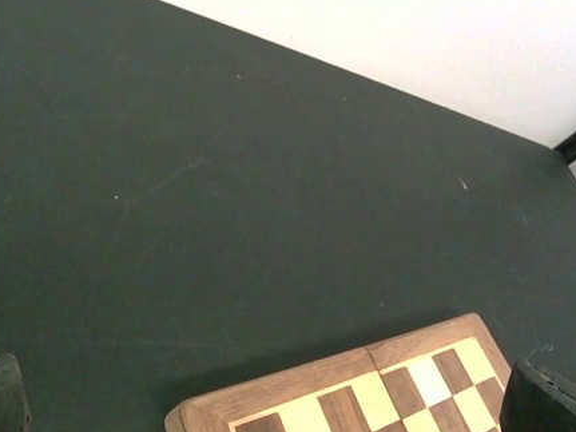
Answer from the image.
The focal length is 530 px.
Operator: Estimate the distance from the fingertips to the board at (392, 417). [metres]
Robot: 0.273 meters
